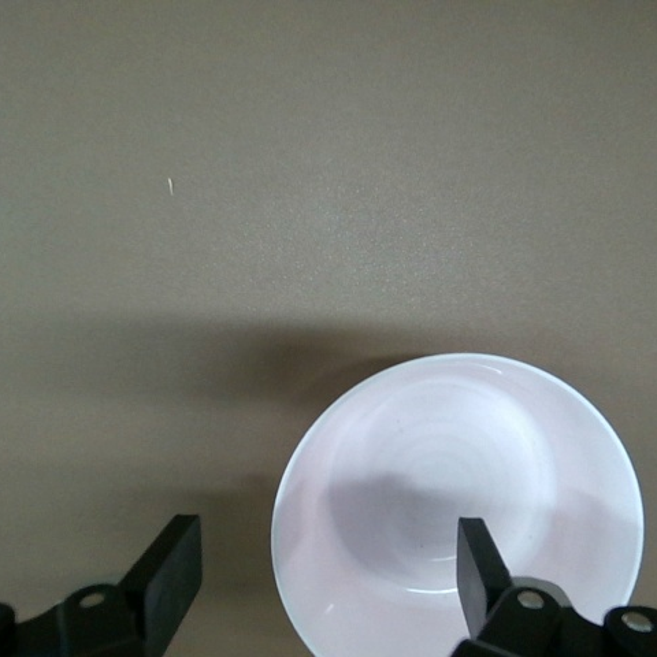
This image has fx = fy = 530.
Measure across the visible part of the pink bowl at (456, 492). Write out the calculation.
Physical size: about 11.9 cm
Opposite edges: (271, 544), (630, 462)
Size in pixels = sqrt((630 - 271)^2 + (544 - 462)^2) = 368 px
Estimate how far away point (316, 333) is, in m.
0.206
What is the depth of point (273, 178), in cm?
20.1
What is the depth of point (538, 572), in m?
0.207
